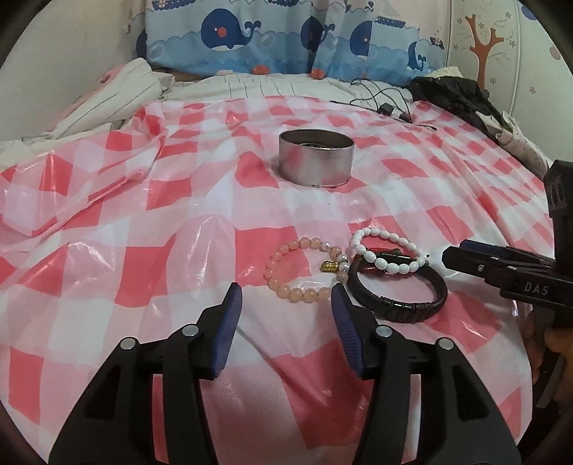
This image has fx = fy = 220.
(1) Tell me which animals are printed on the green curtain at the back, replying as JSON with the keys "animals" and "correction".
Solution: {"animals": "whales", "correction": "The curtain is blue, not green."}
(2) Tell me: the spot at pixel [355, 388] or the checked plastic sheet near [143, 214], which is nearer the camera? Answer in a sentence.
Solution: Pretty sure it's the spot at pixel [355, 388].
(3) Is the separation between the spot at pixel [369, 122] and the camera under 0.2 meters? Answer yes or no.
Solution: no
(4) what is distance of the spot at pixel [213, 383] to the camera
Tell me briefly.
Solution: 0.090 meters from the camera.
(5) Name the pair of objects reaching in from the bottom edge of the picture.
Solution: black gripper fingers
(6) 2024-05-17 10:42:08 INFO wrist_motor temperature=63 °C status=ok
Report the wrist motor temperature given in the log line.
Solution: The wrist motor temperature is 63 °C.
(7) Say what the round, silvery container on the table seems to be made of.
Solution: It seems to be made of shiny metal, such as stainless steel.
